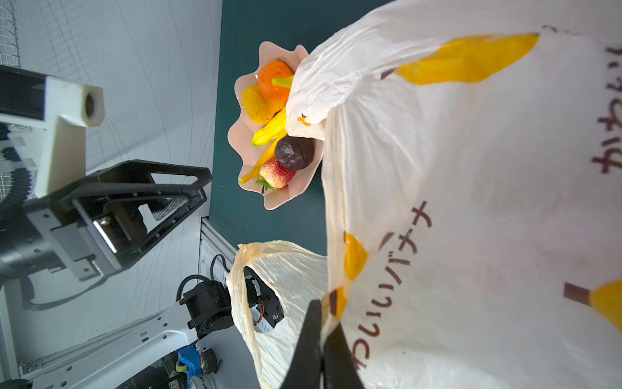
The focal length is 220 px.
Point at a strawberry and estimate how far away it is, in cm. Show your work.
Position in the image: (277, 176)
Endpoints: (260, 168), (284, 186)
Size in the image = sqrt((284 - 260)**2 + (186 - 168)**2) = 30 px
Real size ~ 5.2 cm
Depth = focal length * real size / size in the image = 220 * 5.2 / 30 = 38.1 cm
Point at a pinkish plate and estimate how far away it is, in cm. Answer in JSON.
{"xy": [243, 128], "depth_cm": 44.8}
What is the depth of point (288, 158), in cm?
36.3
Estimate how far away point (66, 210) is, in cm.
16.1
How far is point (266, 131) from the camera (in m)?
0.42
